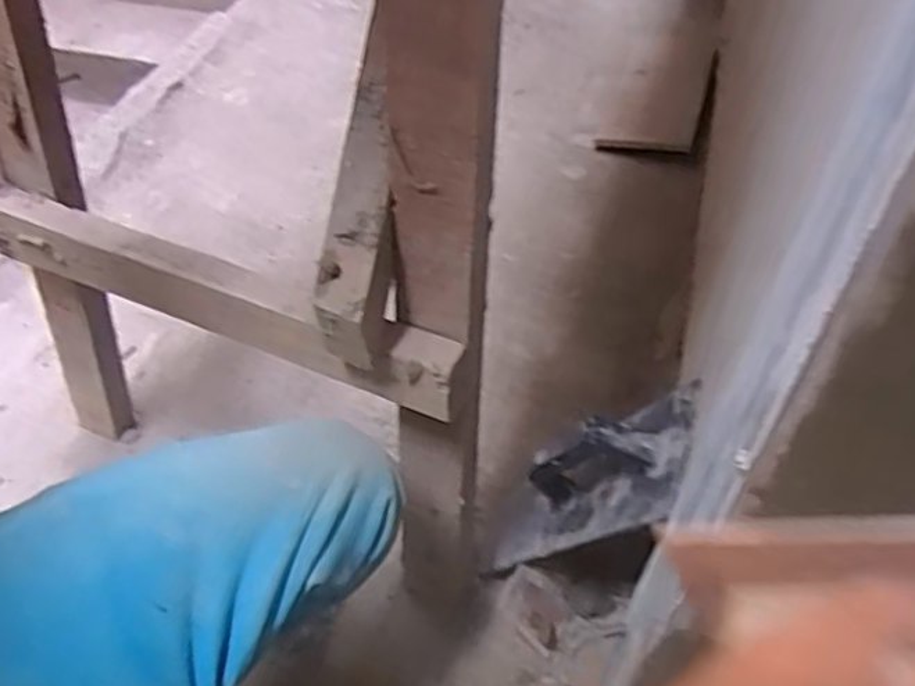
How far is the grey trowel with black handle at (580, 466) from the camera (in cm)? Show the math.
Endpoints: (487, 571), (699, 381)
Physical span ≈ 24.4 cm
Apparent span = √((699 - 487)² + (571 - 381)²) = 285 px
Focal length ≈ 850 px
Distance from the camera = focal length · physical span / apparent span = 850 · 24.4 / 285 = 72.8 cm
